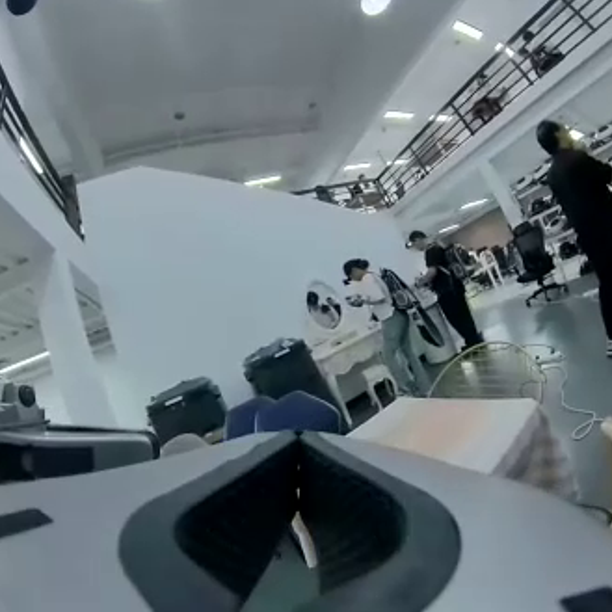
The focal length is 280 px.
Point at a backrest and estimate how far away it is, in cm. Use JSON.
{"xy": [298, 410], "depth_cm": 135.9}
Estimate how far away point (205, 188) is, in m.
2.946
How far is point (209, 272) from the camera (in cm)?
276.0
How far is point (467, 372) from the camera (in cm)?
252.7
